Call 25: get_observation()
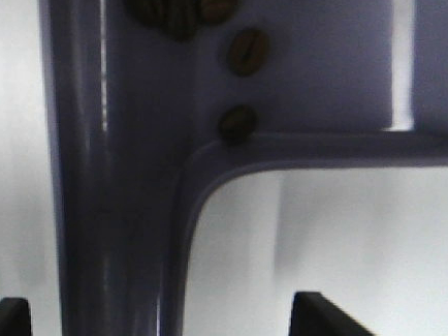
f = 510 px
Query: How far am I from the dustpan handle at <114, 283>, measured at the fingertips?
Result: 0.024 m
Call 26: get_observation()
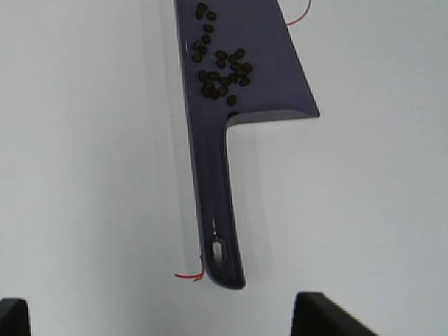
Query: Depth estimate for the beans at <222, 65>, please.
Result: 0.443 m
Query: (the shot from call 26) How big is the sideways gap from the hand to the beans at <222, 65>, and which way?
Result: right: 0.061 m
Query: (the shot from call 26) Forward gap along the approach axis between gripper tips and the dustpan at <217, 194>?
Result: 0.291 m
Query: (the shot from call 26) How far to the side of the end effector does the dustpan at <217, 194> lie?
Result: right: 0.053 m
